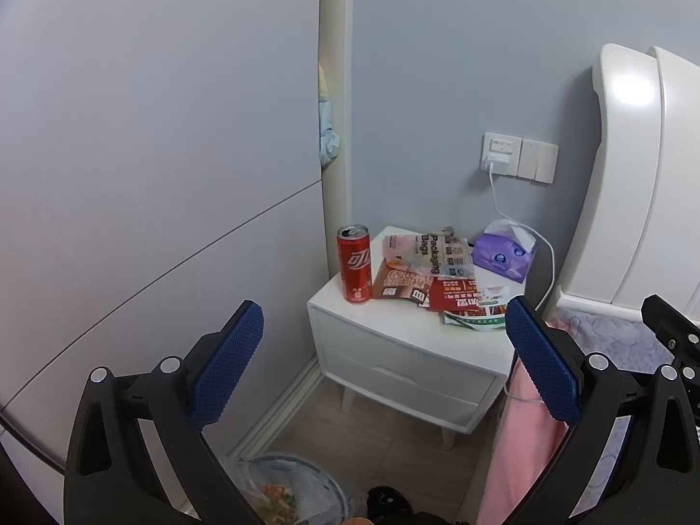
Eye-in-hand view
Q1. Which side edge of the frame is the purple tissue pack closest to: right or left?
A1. Right.

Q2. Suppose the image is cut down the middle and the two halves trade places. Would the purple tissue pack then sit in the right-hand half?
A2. No.

